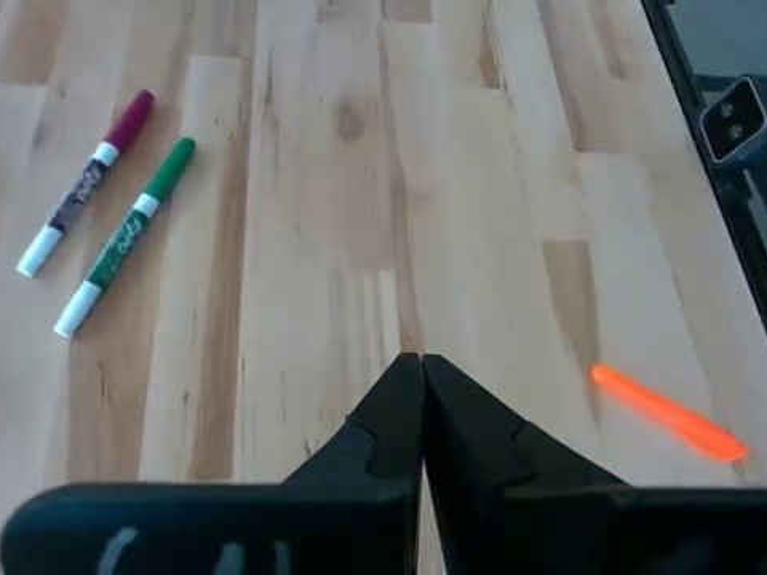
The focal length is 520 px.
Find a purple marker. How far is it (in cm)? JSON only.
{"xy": [127, 128], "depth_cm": 32.0}
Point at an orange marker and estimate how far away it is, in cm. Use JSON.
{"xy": [699, 430], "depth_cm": 27.9}
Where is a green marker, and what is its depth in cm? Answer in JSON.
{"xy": [158, 190], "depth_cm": 30.5}
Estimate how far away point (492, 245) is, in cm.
32.0
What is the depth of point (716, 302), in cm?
32.0
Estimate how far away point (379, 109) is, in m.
0.35
